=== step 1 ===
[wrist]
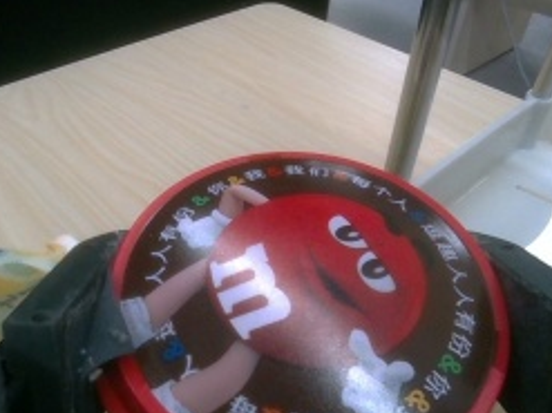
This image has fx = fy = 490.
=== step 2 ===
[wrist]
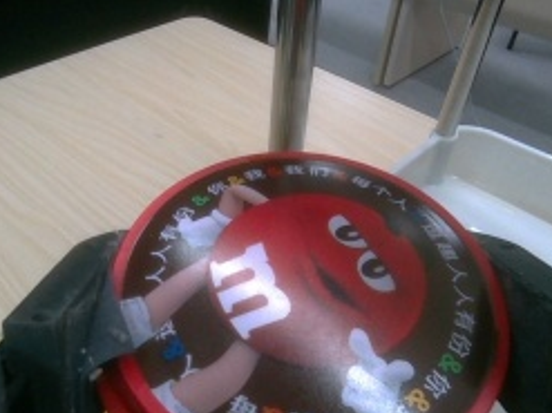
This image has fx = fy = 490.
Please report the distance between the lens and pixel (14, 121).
Roughly 42.2 centimetres.
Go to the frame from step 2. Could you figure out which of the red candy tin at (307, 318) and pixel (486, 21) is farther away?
The more distant is pixel (486, 21).
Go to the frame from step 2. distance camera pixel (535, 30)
About 147.7 centimetres.
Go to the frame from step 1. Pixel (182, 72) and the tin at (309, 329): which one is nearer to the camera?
Looks like the tin at (309, 329).
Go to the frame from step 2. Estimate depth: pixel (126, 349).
Estimated at 7.0 centimetres.
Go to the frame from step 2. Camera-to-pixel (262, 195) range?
It's about 9.1 centimetres away.
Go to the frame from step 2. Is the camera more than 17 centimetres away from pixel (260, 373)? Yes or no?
No
